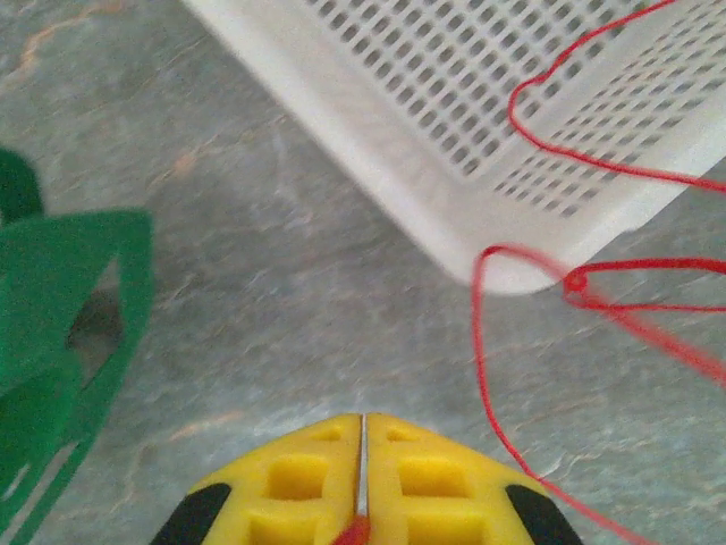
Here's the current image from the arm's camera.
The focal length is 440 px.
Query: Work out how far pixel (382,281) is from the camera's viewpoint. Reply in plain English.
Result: The distance between the lens and pixel (382,281) is 28 cm.
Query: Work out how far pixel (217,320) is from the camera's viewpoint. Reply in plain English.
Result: The distance between the lens and pixel (217,320) is 29 cm.
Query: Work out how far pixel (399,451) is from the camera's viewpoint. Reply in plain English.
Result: The distance between the lens and pixel (399,451) is 7 cm.
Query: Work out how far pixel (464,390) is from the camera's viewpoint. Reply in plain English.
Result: The distance between the lens and pixel (464,390) is 29 cm.
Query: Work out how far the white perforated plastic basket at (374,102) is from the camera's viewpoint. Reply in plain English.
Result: The distance between the lens and the white perforated plastic basket at (374,102) is 27 cm.
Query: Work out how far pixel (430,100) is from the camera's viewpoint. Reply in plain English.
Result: The distance between the lens and pixel (430,100) is 26 cm.
